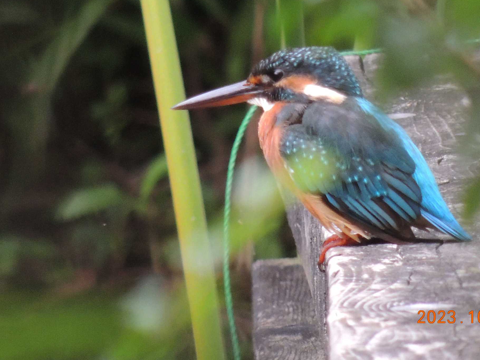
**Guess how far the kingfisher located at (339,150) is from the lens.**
The kingfisher located at (339,150) has a depth from the camera of 486 mm.

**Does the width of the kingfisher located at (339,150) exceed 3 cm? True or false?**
True

